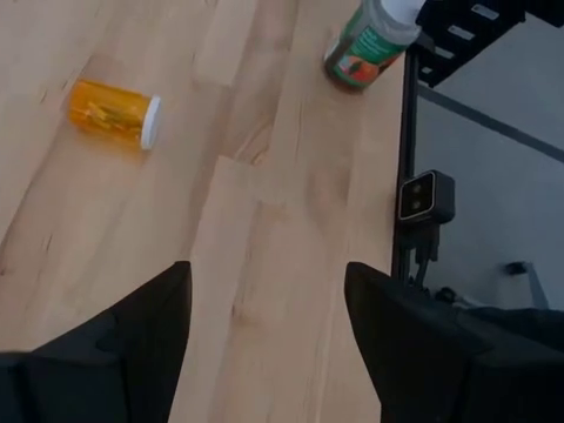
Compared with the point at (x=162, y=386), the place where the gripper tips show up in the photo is higher.
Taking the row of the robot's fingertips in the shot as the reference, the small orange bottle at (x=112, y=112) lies above it.
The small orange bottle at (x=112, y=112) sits 303 mm from the camera.
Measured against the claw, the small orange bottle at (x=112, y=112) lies left.
